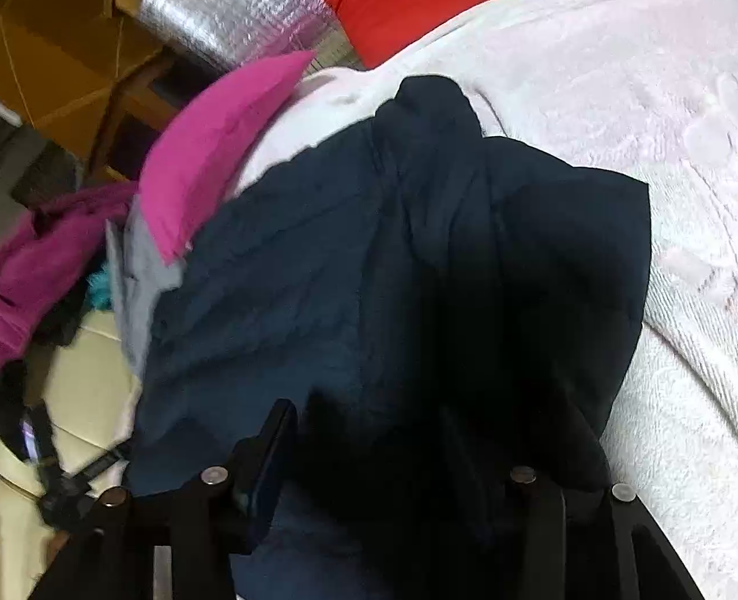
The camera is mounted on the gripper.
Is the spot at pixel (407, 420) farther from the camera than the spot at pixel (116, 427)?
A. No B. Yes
A
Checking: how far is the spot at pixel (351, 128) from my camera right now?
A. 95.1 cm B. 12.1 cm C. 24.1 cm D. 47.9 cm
C
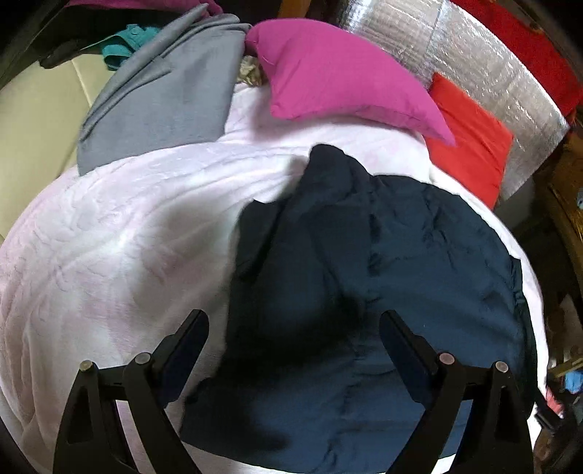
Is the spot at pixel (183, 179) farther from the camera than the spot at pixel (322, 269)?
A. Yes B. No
A
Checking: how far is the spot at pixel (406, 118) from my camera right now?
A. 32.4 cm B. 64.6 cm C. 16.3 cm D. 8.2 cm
A
